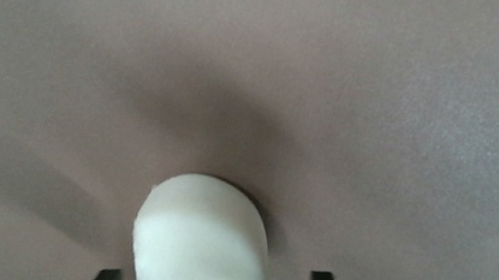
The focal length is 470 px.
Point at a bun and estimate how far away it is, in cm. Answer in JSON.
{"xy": [202, 273], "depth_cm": 14.0}
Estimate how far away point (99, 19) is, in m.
0.157
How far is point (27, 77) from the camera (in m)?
0.163
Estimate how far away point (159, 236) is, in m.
0.143
